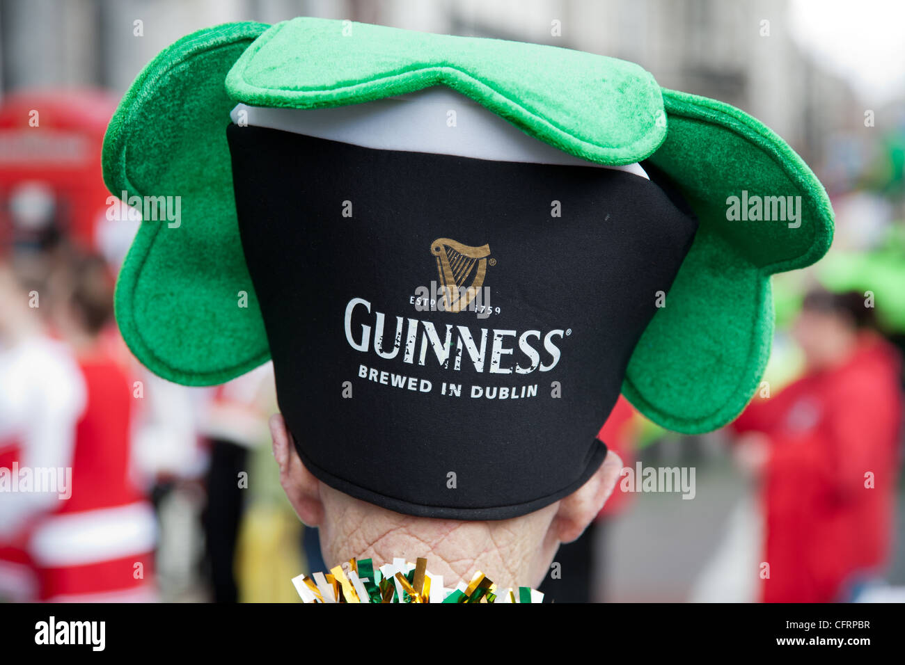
**From the viewpoint of this shot, is the pint-shaped hat at <451, 252> under 140 centimetres away? Yes or no?**
yes

**how far is the pint-shaped hat at <451, 252> from the spot at pixel <303, 96> in real life**
11.1 centimetres

**What depth does the camera see the spot at pixel <498, 79> at?**
72.2 centimetres

